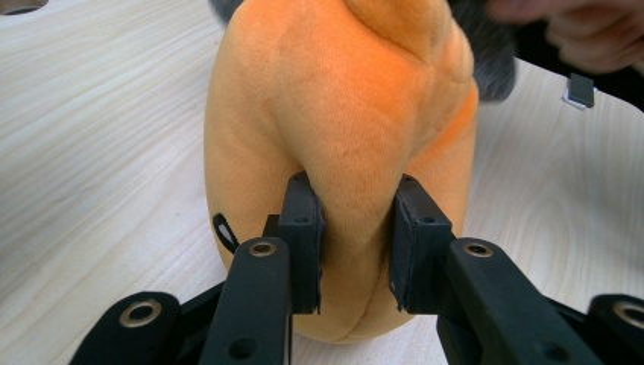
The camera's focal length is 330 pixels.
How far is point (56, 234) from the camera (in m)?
0.17
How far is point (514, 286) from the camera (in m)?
0.06
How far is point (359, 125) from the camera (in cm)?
8.4
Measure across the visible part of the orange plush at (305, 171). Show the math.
Real span ≈ 10.2 cm
Edges: (205, 171), (470, 171)
Apparent span = 470 − 205 = 265 px
